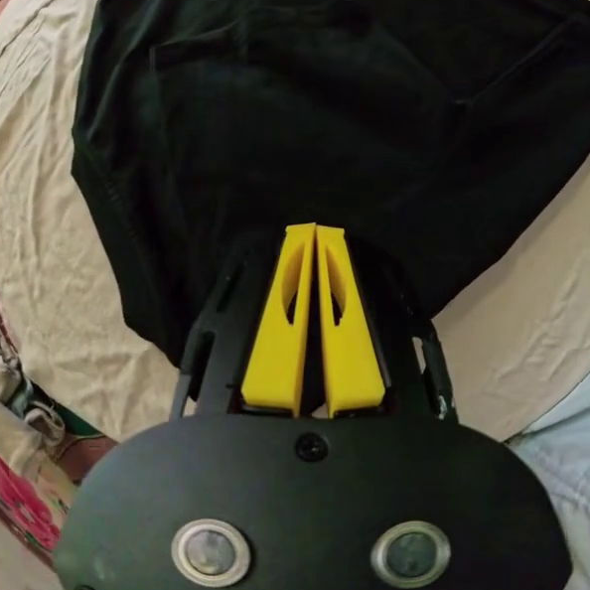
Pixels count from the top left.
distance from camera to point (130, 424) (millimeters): 197
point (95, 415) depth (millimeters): 200
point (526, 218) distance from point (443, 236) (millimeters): 71
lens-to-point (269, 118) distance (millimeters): 152
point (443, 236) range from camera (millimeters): 151
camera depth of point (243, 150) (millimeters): 156
